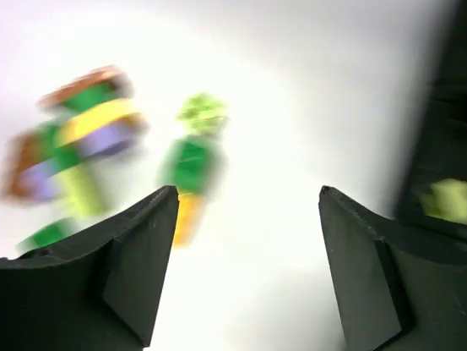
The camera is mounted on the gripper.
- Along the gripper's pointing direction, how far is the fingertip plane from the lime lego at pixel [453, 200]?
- 2.5 in.
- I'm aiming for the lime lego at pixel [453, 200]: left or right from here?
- Right.
